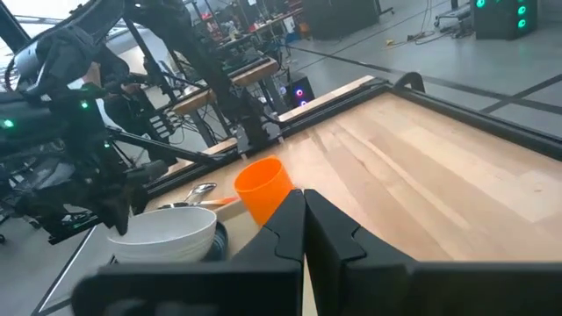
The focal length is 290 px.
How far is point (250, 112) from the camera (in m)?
0.719
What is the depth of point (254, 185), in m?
0.477
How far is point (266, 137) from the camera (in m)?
0.753
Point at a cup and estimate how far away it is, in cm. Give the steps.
Pixel: (256, 190)
Opposite edges: (244, 203), (287, 174)
Apparent span = √((287 - 244)² + (203 - 174)²) = 52 px
Actual span ≈ 7.9 cm
Depth = focal length · actual span / apparent span = 290 · 7.9 / 52 = 44.1 cm
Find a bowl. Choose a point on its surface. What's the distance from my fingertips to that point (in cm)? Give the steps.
Where the fingertips would meet: pixel (306, 204), depth ≈ 10.9 cm
Bowl: pixel (182, 246), depth ≈ 37.1 cm
Forward = object depth - fingertip depth = 37.1 - 10.9 = 26.2 cm
Right of the fingertips ≈ -13.7 cm
Down from the fingertips ≈ 9.9 cm
Distance = √(forward² + right² + down²) = √(26.2² + (-13.7)² + 9.9²) = 31.2 cm
